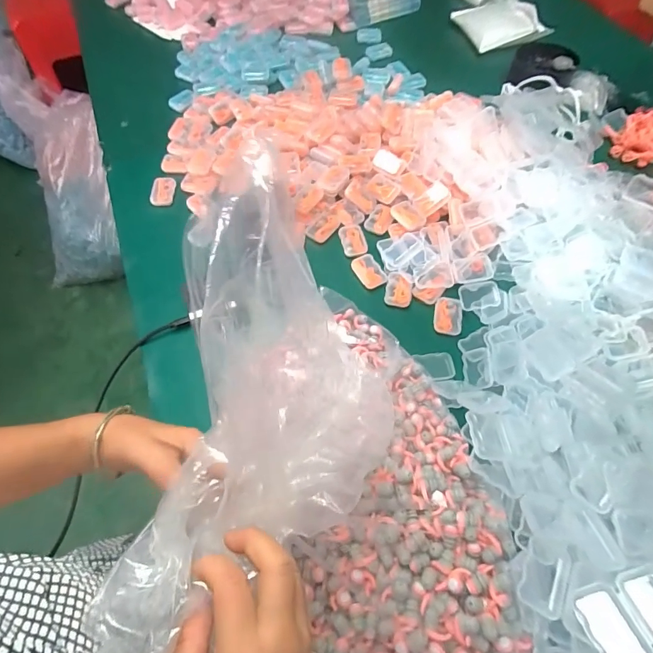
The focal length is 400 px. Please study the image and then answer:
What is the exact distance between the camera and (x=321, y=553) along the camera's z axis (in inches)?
14.90

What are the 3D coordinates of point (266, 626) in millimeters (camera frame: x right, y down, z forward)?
(-33, 163, 219)

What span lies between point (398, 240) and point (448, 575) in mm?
434

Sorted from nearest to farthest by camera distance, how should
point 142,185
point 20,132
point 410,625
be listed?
point 410,625 < point 142,185 < point 20,132

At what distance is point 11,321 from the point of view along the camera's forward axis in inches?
55.38

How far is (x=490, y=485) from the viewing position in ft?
1.342

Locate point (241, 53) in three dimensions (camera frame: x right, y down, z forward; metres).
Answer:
(-0.187, -0.596, 0.884)

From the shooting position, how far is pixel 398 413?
456mm

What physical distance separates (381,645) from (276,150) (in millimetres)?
693

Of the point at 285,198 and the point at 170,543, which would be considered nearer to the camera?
the point at 170,543

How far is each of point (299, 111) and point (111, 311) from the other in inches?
42.51

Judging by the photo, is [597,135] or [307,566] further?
[597,135]

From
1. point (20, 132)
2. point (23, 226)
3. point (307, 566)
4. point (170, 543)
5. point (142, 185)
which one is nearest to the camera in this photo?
point (170, 543)

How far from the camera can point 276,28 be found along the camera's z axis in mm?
951

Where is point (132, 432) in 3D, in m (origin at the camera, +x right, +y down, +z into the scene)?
(-0.157, 0.086, 0.326)

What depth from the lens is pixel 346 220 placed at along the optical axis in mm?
654

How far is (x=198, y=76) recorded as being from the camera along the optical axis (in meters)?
0.863

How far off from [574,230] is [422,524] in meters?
0.486

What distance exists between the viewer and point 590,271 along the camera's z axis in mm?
585

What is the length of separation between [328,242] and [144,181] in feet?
1.202

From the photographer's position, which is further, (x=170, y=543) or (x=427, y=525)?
(x=427, y=525)

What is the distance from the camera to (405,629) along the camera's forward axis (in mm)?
335

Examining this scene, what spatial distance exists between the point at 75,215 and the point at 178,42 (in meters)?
0.776
